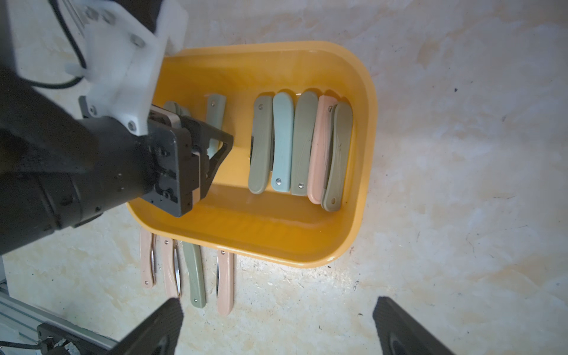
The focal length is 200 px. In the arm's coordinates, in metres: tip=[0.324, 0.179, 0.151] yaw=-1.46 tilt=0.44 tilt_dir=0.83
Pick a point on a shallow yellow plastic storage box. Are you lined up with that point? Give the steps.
Shallow yellow plastic storage box: at (271, 226)
Where the gripper would land: (316, 216)
Offset right in the image ≈ -0.050 m
Offset up in the image ≈ -0.012 m
Image right, in the arm's axes = (cos(yaw), sin(yaw)) = (cos(-1.46), sin(-1.46)) = (0.111, -0.994)
Image up, in the arm's axes = (-sin(yaw), cos(yaw)) = (0.994, 0.111)
Move = offset right · image right + offset up · image up = -0.050 · (0.111, -0.994) + (-0.012) · (0.994, 0.111) = (-0.017, 0.048) m
New position = tip + move = (0.324, 0.179) + (-0.017, 0.048) = (0.307, 0.227) m
Distance to move = √((-0.017)² + 0.048²) = 0.051 m
Lined up (within 0.02 m)? 0.051 ≥ 0.02, so no
